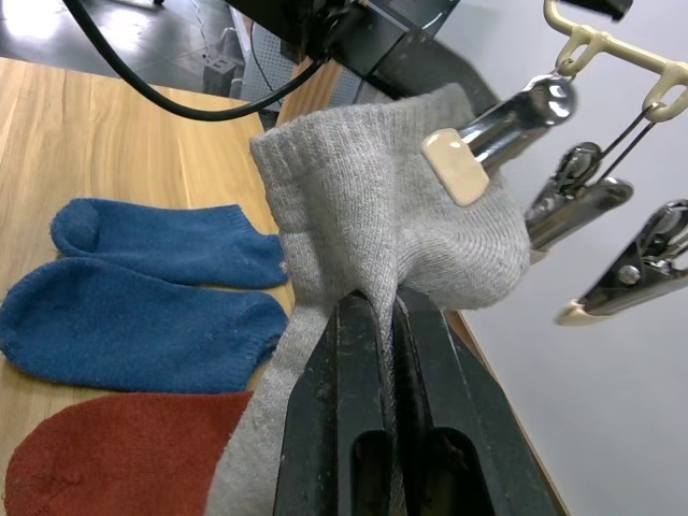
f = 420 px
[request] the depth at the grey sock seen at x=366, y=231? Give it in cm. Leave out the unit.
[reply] 9.7
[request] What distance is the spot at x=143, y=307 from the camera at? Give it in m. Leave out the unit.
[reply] 0.283
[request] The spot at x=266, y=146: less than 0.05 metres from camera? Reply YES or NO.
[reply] NO
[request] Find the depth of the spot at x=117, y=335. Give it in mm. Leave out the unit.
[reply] 262
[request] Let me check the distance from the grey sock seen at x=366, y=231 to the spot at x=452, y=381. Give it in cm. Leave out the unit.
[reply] 4.2
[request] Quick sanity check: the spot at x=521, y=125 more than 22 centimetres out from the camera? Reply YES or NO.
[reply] NO
